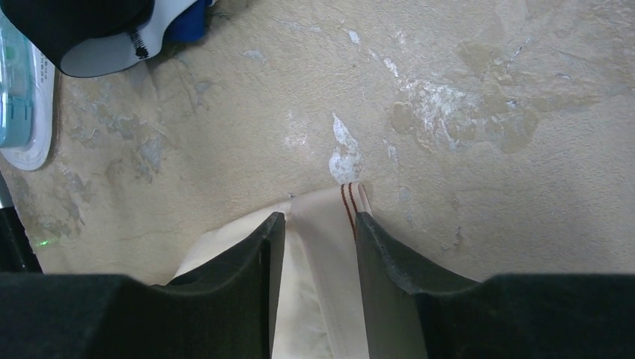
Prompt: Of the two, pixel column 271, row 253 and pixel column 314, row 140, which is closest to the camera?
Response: pixel column 271, row 253

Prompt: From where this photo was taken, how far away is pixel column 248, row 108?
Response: 6.7 inches

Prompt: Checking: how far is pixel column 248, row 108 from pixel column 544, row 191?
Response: 5.5 inches

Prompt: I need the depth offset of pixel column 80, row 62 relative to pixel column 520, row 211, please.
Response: 1.0 inches

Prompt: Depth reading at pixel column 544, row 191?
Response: 5.0 inches

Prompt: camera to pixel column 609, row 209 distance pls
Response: 4.8 inches

